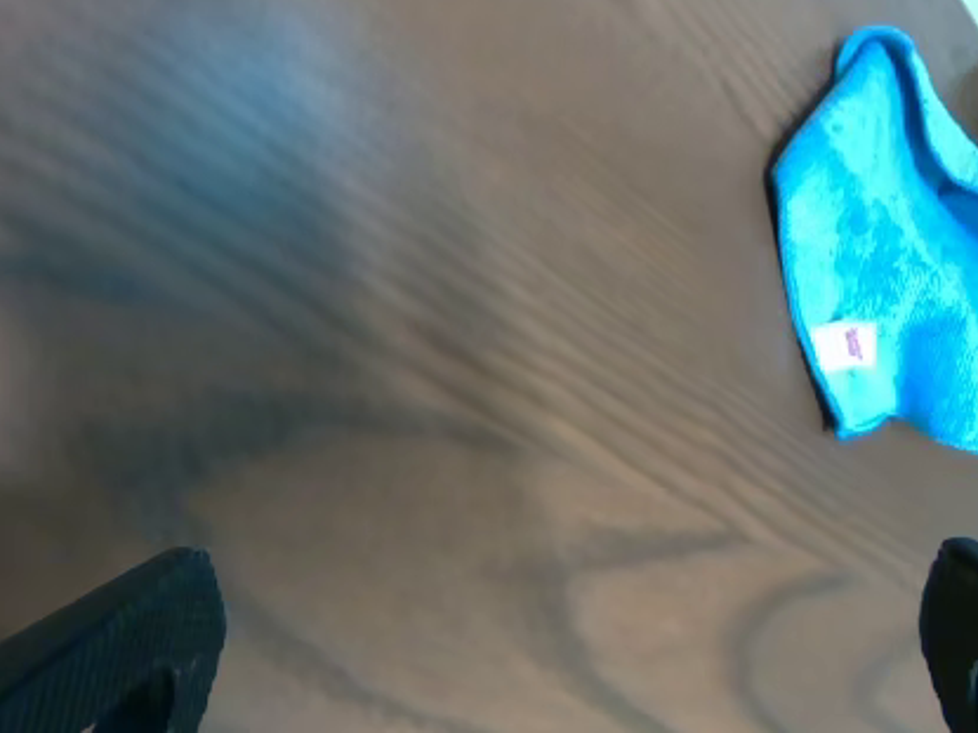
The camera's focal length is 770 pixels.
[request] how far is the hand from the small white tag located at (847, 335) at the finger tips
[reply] The gap between the jaw tips and the small white tag located at (847, 335) is about 0.299 m.
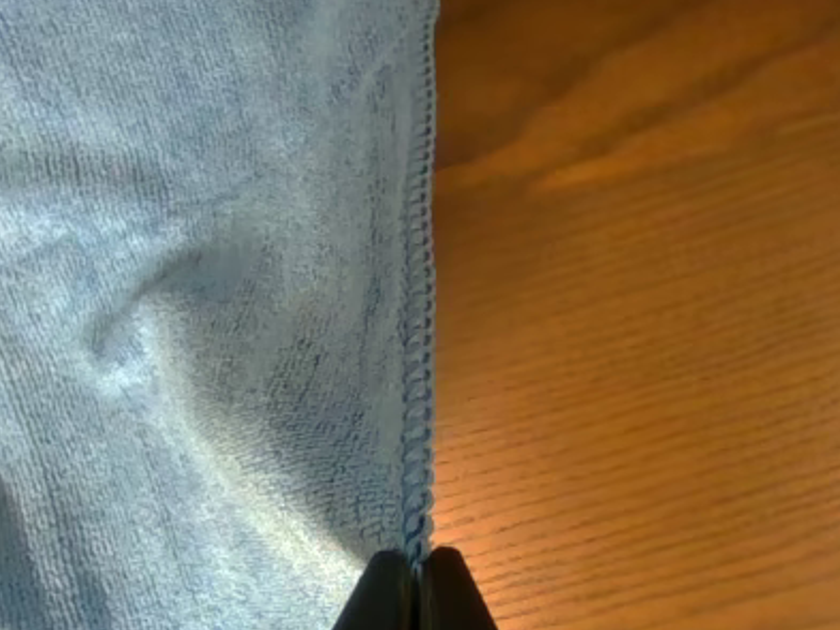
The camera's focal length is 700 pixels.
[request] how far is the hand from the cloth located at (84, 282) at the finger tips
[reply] The gap between the jaw tips and the cloth located at (84, 282) is about 0.153 m.
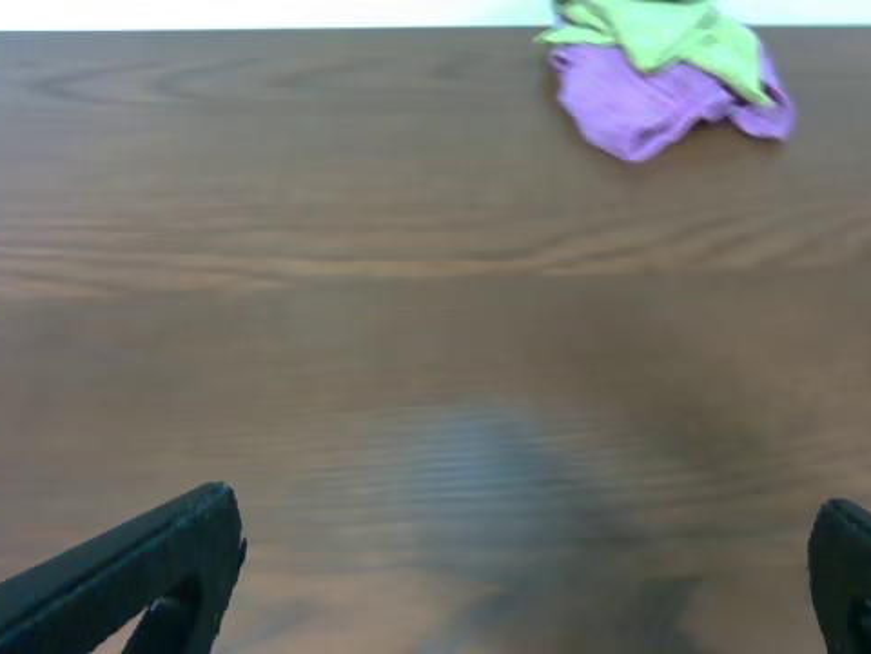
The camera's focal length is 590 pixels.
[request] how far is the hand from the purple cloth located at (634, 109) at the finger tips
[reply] The gap between the jaw tips and the purple cloth located at (634, 109) is about 0.401 m.
